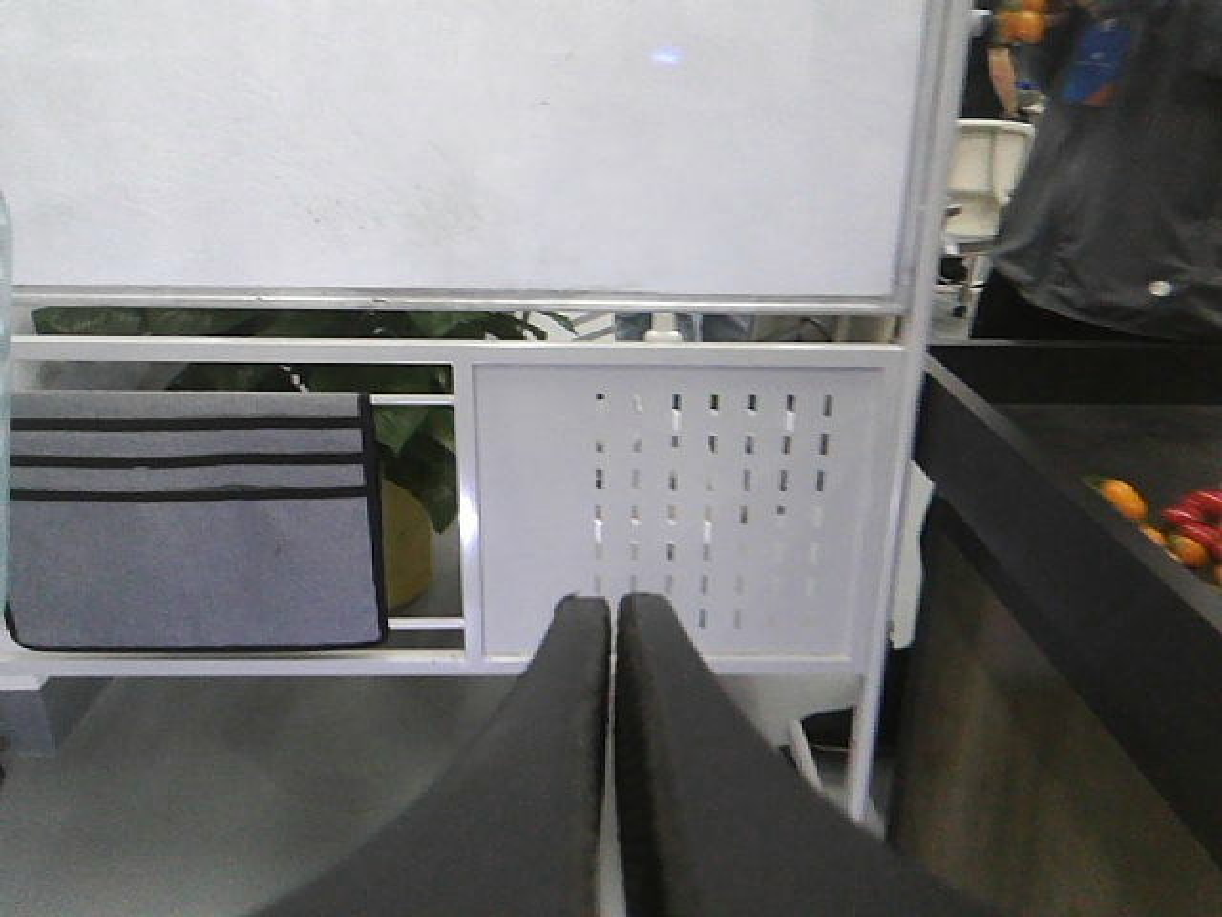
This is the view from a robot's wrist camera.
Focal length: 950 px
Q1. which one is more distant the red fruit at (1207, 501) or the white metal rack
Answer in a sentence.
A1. The white metal rack is more distant.

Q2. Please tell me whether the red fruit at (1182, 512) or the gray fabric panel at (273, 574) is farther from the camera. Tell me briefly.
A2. Probably the gray fabric panel.

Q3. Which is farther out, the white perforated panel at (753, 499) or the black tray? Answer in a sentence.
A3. The white perforated panel is farther.

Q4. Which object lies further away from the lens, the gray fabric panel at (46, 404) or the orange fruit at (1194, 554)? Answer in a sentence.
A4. The gray fabric panel lies farther out.

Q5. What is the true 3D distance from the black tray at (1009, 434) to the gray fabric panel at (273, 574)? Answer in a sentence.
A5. My estimate is 72.7 centimetres.

